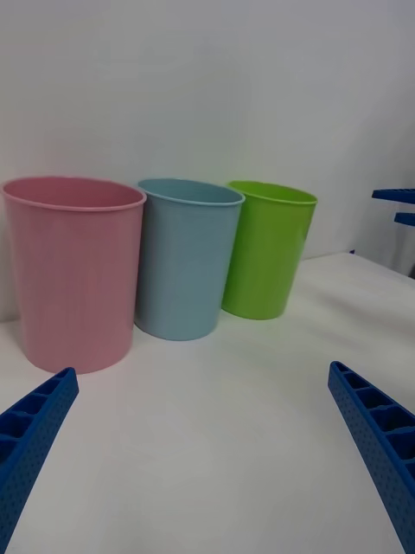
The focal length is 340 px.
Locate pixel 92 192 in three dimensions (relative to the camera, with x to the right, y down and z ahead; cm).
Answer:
(-16.4, -12.4, 48.7)

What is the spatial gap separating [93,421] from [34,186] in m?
0.302

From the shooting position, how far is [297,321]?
640 mm

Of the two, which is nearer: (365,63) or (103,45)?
(103,45)

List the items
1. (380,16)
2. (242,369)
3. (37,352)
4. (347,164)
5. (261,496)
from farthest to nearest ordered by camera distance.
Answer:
(347,164) > (380,16) > (242,369) > (37,352) > (261,496)

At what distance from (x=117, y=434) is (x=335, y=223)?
829 millimetres

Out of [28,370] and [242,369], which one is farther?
[242,369]

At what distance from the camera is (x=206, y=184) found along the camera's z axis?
584 millimetres

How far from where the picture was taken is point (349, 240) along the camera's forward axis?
1043mm

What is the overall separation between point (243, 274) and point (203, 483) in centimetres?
34.4

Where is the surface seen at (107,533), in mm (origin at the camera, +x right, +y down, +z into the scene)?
(-81, 210, 277)

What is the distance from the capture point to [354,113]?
0.821 meters

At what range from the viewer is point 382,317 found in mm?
697

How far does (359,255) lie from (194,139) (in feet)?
2.443

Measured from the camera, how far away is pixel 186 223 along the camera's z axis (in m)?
0.450

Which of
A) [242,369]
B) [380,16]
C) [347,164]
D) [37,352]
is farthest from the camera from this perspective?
[347,164]

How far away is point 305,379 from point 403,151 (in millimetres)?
854

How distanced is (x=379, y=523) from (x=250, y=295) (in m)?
0.361

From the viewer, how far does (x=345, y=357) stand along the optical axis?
550 mm

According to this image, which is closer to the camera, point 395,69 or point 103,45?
point 103,45

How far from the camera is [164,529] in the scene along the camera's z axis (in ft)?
0.939

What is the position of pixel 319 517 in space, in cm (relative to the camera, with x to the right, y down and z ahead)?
(10.6, 22.2, 31.4)

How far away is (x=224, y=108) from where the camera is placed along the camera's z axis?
602 millimetres
